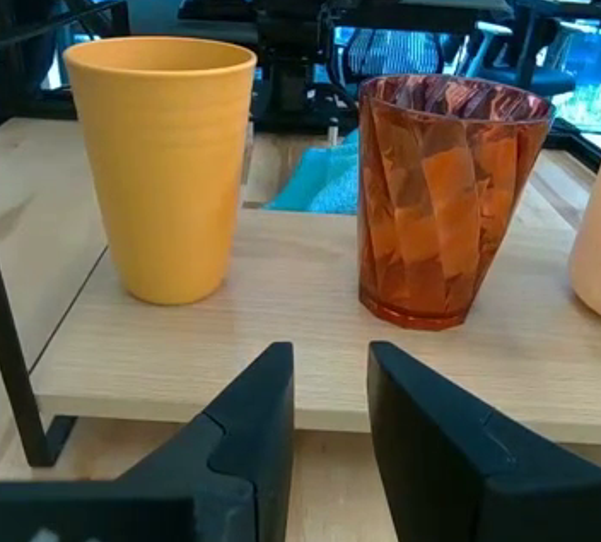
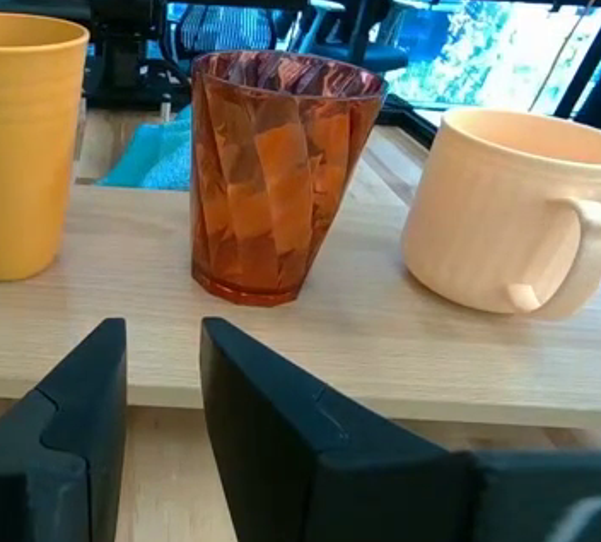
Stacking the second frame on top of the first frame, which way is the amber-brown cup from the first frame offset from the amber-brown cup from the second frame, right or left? right
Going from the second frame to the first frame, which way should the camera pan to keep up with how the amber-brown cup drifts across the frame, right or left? right
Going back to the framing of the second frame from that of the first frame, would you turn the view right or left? right
